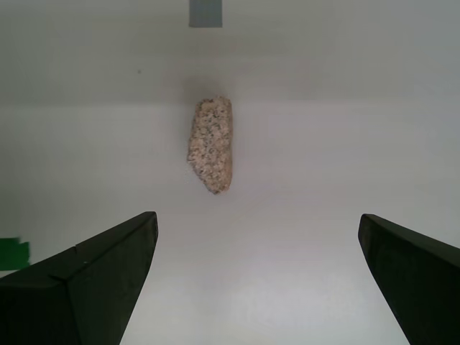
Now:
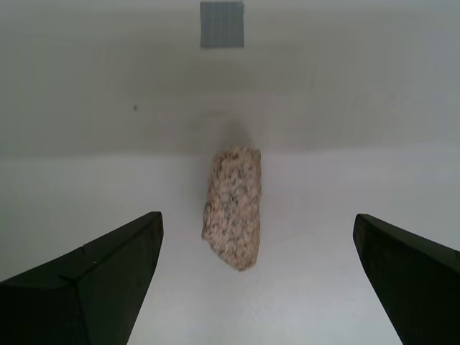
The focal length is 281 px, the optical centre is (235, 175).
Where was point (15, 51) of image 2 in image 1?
[60, 28]
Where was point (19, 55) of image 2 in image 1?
[62, 31]
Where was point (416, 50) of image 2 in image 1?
[357, 37]
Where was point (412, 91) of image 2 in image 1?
[354, 67]
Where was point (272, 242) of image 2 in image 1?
[247, 178]
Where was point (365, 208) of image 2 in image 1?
[317, 154]
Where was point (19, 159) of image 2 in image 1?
[59, 108]
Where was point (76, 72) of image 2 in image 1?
[104, 45]
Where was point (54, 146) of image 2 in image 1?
[86, 100]
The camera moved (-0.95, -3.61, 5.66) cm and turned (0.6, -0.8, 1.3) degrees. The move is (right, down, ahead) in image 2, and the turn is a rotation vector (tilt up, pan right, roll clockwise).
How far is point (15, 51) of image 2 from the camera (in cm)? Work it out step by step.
Match in image 1: (60, 28)
Lens distortion: small
Without the rotation = (60, 28) rotated by (-0.6, 0.8, -1.3) degrees = (63, 37)
Shift in x = 63 - 15 = 48 px
Pixels from centre = 63 - 235 = -172 px
Depth = (focal length * move right - pixels from centre * move ahead) / shift = (281 * (-0.95) - (-172) * 5.66) / 48 = (-266.95 - (-973.52)) / 48 = 706.57 / 48 = 14.7 cm
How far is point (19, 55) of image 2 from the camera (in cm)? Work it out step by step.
Match in image 1: (62, 31)
Lens distortion: small
Without the rotation = (62, 31) rotated by (-0.6, 0.8, -1.3) degrees = (65, 40)
Shift in x = 65 - 19 = 46 px
Pixels from centre = 65 - 235 = -170 px
Depth = (focal length * move right - pixels from centre * move ahead) / shift = (281 * (-0.95) - (-170) * 5.66) / 46 = (-266.95 - (-962.2)) / 46 = 695.25 / 46 = 15.1 cm
